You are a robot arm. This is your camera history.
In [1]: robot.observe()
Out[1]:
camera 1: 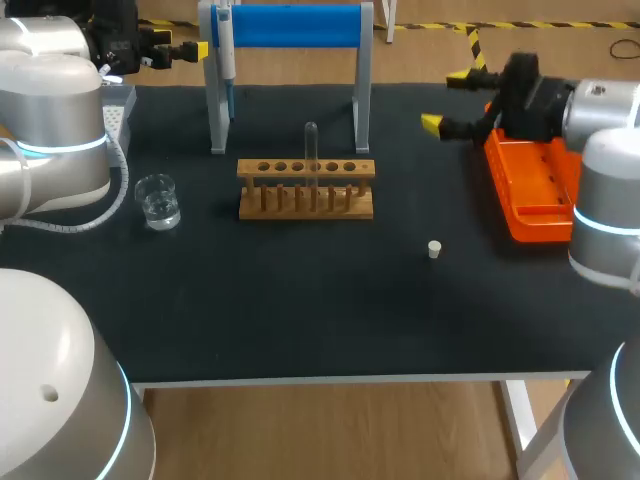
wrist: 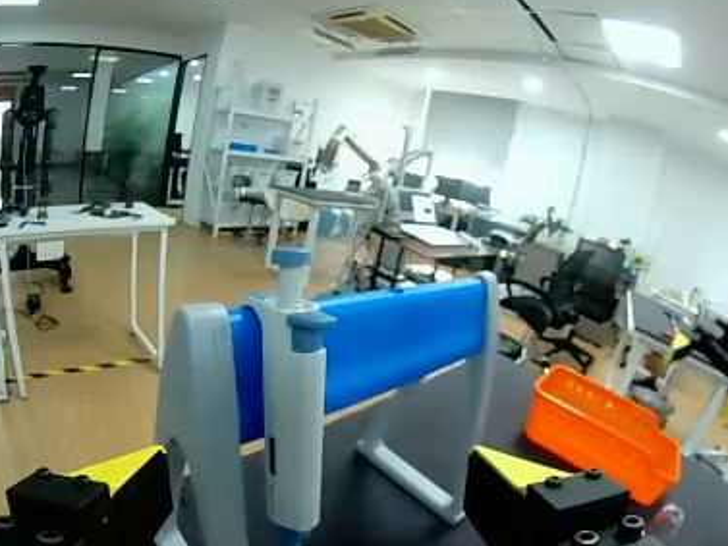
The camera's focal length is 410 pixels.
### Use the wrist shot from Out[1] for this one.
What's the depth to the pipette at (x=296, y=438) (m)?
0.18

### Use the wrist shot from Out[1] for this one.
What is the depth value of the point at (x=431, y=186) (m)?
3.43

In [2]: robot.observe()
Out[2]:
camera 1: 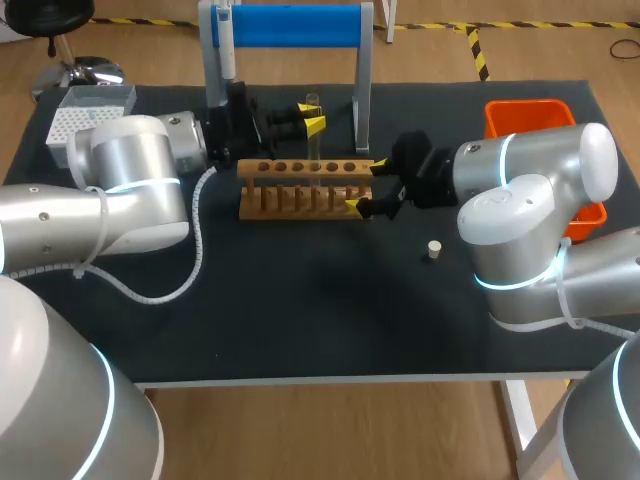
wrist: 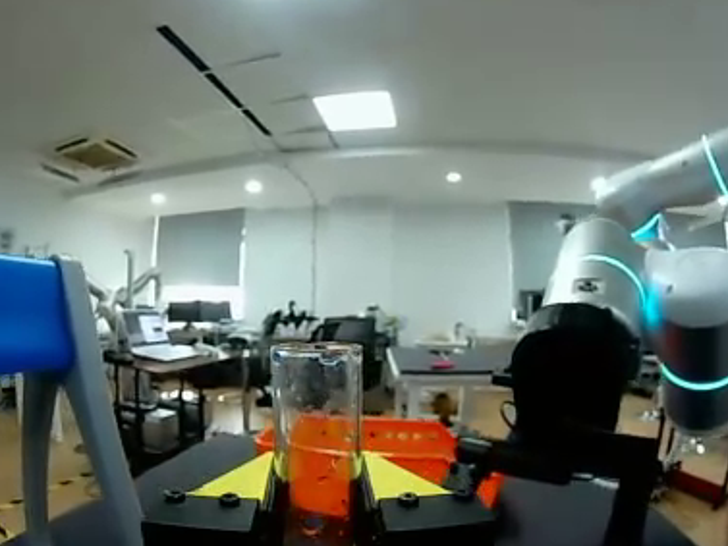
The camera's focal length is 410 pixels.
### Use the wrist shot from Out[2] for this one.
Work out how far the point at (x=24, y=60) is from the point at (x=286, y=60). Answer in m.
1.84

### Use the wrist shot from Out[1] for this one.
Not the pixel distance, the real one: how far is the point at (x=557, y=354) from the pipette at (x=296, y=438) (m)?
3.38

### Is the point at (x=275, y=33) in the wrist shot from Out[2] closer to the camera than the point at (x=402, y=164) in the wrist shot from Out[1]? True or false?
True.

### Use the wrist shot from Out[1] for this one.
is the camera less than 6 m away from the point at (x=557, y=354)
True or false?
True.

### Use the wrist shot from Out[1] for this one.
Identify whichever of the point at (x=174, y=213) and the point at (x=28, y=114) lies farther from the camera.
point at (x=174, y=213)

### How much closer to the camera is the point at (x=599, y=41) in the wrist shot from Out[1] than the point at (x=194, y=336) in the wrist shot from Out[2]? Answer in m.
2.46

